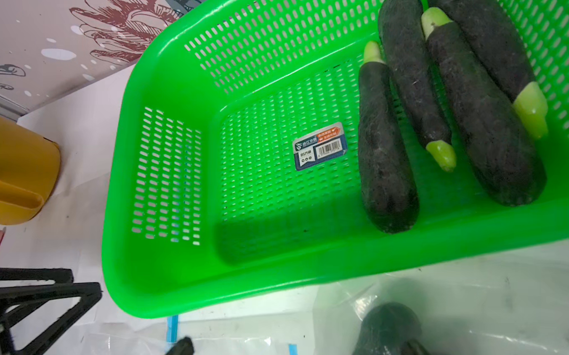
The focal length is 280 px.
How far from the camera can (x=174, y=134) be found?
0.320 metres

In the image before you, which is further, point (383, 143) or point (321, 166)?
point (321, 166)

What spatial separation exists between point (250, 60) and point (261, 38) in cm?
2.7

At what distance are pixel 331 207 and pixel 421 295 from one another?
9.8 centimetres

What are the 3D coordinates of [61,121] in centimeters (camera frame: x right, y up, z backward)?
(-44.2, 10.3, -58.9)

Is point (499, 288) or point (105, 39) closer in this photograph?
point (499, 288)

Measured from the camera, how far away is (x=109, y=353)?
32.6cm

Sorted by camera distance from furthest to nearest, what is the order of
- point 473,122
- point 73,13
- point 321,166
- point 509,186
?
point 73,13, point 321,166, point 473,122, point 509,186

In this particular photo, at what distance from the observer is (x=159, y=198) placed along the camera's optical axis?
28.0 centimetres

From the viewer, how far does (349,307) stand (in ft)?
0.737

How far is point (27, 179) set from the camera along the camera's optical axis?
46.7cm

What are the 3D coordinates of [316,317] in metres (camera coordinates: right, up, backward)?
(0.028, -0.111, -0.234)

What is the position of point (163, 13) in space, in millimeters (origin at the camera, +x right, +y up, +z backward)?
(-200, 254, -495)

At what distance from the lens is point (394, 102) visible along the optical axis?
0.242 meters

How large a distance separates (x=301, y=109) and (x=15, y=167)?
0.459 metres

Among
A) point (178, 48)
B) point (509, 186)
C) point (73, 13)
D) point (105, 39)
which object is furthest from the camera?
point (105, 39)

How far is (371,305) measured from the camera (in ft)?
0.713

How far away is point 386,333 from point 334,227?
0.306 feet

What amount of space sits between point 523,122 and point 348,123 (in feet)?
0.447

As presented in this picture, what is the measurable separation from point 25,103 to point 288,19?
0.763 meters

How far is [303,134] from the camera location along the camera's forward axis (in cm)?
30.1

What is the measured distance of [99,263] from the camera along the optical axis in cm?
38.9

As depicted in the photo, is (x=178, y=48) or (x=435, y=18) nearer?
(x=435, y=18)
